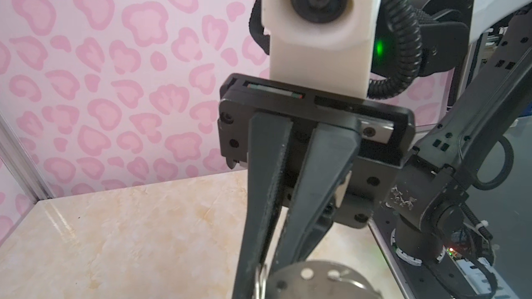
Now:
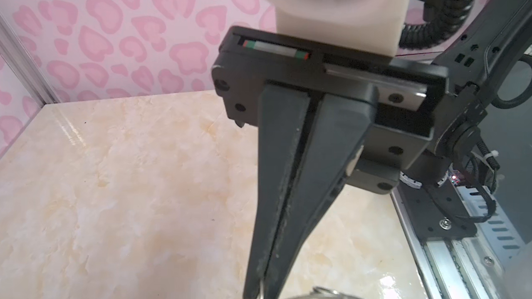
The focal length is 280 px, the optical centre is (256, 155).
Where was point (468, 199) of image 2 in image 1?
[469, 274]
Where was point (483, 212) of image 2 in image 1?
[487, 287]
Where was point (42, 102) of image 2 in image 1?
[35, 199]
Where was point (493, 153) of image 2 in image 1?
[484, 223]
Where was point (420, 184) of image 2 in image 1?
[420, 262]
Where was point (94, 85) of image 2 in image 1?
[90, 178]
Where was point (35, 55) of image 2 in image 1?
[33, 154]
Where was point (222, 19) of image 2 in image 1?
[213, 111]
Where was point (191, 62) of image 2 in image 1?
[186, 150]
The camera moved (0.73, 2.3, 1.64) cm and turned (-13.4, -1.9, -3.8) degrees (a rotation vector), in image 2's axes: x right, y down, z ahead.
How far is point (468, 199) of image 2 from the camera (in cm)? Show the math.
Match in image 1: (469, 274)
Lens distortion: small, but non-square pixels can throw off triangulation
Estimated depth ≈ 38.5 cm
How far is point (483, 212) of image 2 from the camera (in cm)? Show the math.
Match in image 1: (487, 287)
Lens distortion: small, but non-square pixels can throw off triangulation
Estimated depth ≈ 37.0 cm
